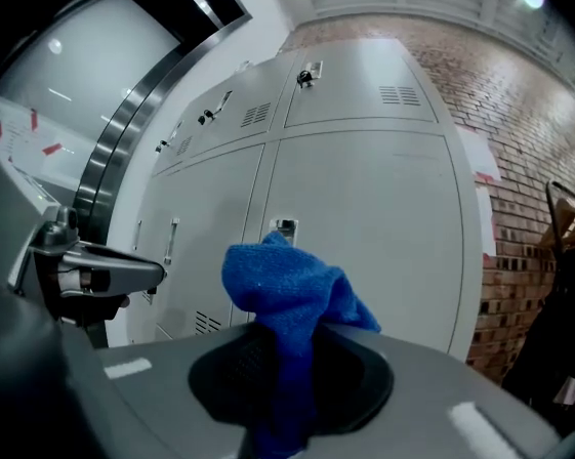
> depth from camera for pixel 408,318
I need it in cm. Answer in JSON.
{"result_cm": 12.1}
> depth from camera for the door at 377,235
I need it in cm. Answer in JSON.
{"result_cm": 15.8}
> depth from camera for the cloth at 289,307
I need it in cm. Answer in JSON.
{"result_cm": 7.4}
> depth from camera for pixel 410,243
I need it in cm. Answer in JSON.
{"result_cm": 14.0}
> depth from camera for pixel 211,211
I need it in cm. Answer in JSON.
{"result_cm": 27.8}
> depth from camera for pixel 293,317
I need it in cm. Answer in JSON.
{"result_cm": 7.1}
